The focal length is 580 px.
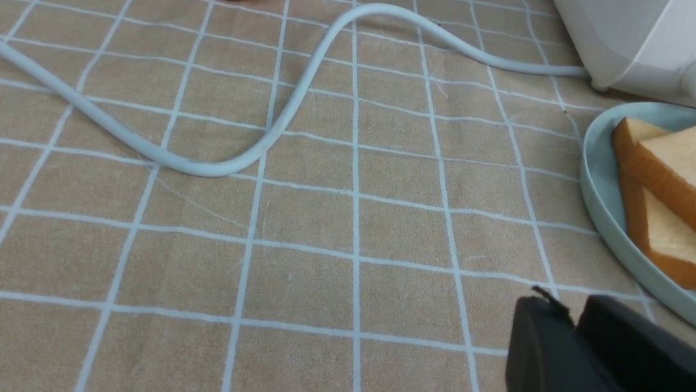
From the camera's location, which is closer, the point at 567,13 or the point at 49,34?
the point at 49,34

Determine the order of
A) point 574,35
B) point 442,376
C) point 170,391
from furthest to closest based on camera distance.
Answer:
1. point 574,35
2. point 442,376
3. point 170,391

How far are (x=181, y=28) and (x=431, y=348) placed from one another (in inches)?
9.10

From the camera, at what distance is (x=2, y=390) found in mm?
180

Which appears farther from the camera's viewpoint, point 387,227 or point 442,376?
point 387,227

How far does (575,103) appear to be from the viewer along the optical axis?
1.292ft

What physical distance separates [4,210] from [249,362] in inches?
4.39

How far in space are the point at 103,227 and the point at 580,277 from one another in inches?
8.65

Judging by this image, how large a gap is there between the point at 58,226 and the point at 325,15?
243 millimetres

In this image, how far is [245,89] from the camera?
0.319 metres

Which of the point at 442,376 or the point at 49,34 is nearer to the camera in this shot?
the point at 442,376

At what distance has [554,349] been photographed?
0.312 ft

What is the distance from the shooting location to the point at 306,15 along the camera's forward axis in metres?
0.394

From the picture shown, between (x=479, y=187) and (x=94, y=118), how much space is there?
7.79 inches

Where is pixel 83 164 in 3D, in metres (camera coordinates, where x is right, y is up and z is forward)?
(-0.114, 0.014, 0.249)

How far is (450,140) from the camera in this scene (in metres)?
0.343

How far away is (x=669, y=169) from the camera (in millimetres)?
301

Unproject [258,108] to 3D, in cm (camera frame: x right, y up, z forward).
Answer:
(-4.8, 4.7, 31.0)

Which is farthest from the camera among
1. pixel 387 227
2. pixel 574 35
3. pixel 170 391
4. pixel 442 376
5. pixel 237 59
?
pixel 574 35

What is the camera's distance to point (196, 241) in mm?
240

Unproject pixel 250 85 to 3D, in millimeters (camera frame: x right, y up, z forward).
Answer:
(-54, 61, 322)

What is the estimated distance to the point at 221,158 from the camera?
0.908 feet

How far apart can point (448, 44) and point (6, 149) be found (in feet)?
0.924
